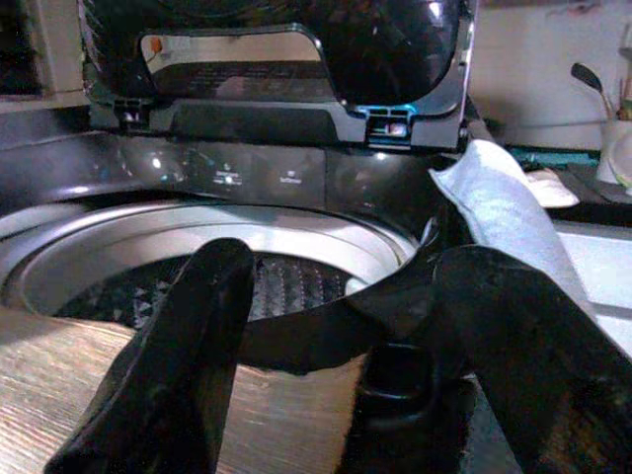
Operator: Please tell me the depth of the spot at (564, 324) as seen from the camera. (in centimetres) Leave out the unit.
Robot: 6.6
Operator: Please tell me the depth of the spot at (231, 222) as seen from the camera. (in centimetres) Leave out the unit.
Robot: 63.7
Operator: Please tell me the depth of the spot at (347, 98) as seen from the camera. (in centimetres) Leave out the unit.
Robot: 43.5
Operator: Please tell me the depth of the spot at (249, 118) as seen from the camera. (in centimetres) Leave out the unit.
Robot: 51.3
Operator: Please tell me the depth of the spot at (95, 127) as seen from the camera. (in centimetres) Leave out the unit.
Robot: 59.2
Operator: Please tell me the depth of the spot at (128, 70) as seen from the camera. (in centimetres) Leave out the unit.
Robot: 52.4
